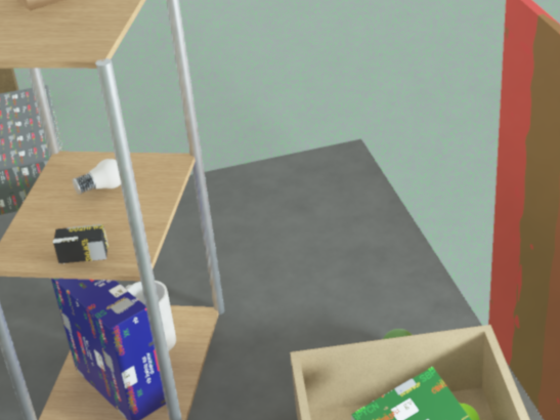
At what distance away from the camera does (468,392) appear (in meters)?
1.576

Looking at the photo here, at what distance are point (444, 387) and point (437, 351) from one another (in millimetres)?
140

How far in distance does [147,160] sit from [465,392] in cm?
60.4

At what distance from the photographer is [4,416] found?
5.317ft

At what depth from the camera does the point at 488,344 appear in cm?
150.0

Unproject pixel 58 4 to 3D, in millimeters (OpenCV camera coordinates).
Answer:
(-280, -260, 1315)

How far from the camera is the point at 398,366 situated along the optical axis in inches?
60.50

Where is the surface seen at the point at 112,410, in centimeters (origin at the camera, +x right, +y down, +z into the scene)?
(-26.0, 31.0, 160.1)

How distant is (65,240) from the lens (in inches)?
54.10

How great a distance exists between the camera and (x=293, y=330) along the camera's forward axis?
1.728 meters

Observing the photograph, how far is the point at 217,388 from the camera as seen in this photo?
163.2 cm

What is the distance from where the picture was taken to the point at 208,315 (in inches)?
69.47

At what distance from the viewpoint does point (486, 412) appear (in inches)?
60.68

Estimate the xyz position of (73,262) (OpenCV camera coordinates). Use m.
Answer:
(-0.278, 0.071, 1.395)
